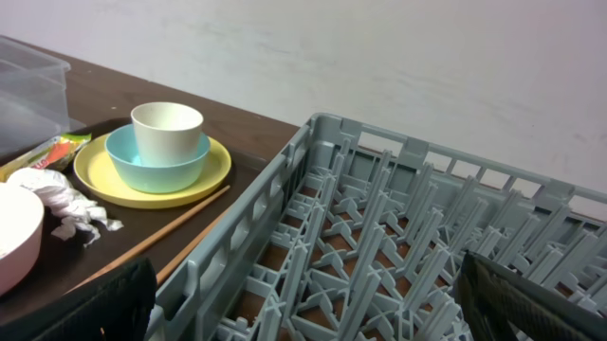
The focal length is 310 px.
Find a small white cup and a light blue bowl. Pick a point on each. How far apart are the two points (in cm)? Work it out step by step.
Small white cup: at (158, 134), depth: about 32.5 cm
Light blue bowl: at (150, 179), depth: about 34.4 cm
Gap in the image plane: about 5.2 cm
Depth gap = 34.4 - 32.5 = 1.9 cm
Straight-line distance = sqrt(gap in the image plane^2 + depth gap^2) = sqrt(5.2^2 + 1.9^2) = 5.5 cm
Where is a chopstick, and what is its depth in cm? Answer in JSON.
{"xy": [155, 238], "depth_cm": 30.5}
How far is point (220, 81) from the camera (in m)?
0.649
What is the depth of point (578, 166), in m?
0.508
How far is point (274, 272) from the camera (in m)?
0.288
